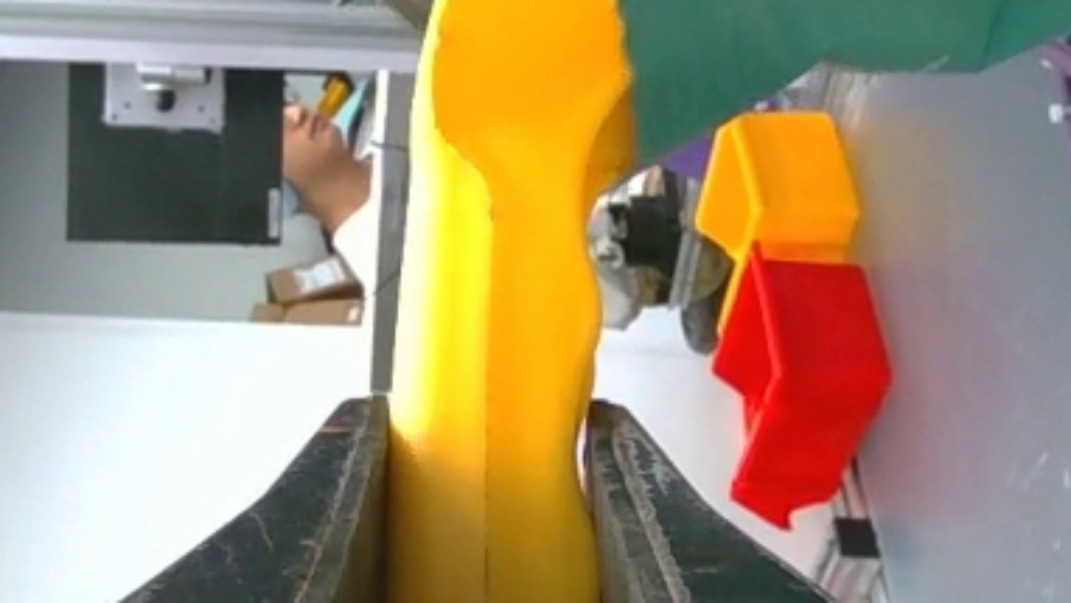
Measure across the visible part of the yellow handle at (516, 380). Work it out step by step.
Physical span ≈ 2.1 cm
Opposite edges: (396, 379), (590, 382)
Span in pixels = √((590 − 396)² + (382 − 379)²) = 194 px
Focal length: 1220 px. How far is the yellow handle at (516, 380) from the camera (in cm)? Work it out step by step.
Distance = focal length × physical span / span in pixels = 1220 × 2.1 / 194 = 13.2 cm
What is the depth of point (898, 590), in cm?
75.3
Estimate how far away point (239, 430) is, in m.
3.034
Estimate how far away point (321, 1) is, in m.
0.816
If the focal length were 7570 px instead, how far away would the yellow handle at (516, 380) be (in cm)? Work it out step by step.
Distance = focal length × physical span / span in pixels = 7570 × 2.1 / 194 = 81.9 cm
